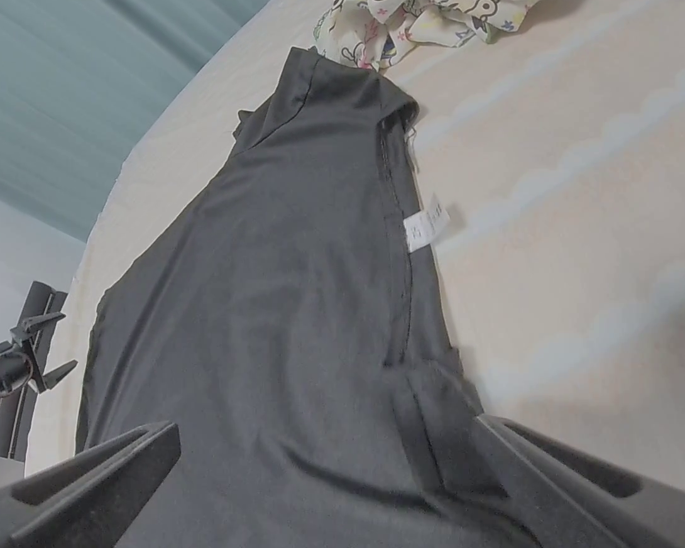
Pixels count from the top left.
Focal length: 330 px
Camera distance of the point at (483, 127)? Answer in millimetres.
180
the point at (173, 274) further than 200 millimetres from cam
yes
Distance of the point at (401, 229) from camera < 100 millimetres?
no
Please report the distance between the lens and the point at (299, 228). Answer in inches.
9.4
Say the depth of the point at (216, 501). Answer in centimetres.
17.7
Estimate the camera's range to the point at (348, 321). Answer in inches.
7.1
